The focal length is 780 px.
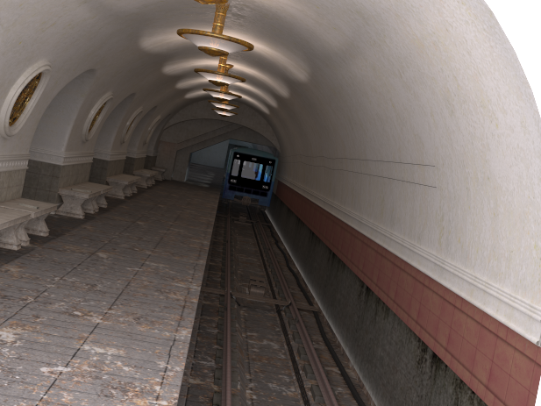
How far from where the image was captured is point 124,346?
23.3 feet

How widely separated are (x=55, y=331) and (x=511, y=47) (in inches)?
183

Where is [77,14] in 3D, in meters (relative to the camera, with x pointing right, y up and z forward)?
(-2.51, 2.45, 10.09)

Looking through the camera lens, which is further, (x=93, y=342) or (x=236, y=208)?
(x=236, y=208)

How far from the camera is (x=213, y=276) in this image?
59.0 feet

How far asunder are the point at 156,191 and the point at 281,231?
5.26m

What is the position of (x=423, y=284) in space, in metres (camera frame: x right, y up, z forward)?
(1.72, -0.92, 8.79)

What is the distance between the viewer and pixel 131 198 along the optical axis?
72.8 feet

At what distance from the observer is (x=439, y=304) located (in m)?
8.05

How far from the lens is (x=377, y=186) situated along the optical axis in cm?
1199

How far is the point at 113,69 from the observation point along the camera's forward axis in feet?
49.8

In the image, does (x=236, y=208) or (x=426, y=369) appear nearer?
(x=426, y=369)

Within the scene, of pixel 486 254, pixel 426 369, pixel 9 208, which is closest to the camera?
pixel 486 254

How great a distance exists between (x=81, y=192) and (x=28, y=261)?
555cm

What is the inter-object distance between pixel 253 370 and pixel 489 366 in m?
5.46

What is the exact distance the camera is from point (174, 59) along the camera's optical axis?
17.8 m

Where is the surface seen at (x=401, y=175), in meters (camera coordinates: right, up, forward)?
(1.73, 0.36, 10.27)

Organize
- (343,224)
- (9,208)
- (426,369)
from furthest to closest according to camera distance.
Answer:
(343,224)
(9,208)
(426,369)

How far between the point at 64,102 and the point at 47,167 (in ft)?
4.41

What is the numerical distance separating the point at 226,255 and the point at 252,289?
4402 mm

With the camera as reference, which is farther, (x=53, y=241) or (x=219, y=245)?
(x=219, y=245)

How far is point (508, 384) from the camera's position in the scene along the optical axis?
5.97 m

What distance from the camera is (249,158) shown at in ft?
114
